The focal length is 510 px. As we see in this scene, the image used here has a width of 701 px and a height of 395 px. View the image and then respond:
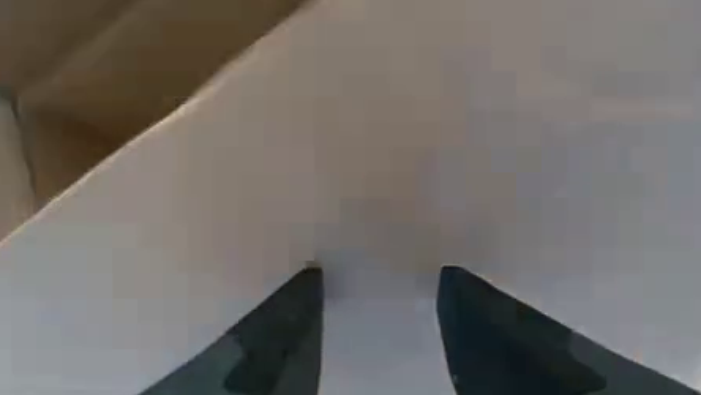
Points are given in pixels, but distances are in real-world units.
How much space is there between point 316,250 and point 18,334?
7.1 centimetres

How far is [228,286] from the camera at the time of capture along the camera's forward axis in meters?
0.112

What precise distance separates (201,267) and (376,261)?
0.126ft

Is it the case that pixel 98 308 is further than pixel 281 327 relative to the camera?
Yes

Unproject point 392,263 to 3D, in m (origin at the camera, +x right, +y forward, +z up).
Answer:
(0.009, 0.111, -0.014)

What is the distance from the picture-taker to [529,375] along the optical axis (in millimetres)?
68

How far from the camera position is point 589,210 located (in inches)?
4.30

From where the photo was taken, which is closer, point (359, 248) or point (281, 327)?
point (281, 327)

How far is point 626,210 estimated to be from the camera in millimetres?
109

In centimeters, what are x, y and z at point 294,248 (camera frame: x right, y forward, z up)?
(-1.2, 11.0, -1.1)

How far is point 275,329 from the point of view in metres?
0.074

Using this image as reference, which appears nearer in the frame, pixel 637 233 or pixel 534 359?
pixel 534 359

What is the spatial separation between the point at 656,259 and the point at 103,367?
12.5 cm

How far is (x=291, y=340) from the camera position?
7.1 centimetres

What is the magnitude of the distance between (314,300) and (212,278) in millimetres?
33

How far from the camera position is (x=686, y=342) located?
0.113 m

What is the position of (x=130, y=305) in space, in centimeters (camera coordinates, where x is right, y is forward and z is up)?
(-5.0, 11.3, -2.4)

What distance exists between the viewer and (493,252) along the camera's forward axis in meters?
0.111

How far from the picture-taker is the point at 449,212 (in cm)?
10.9
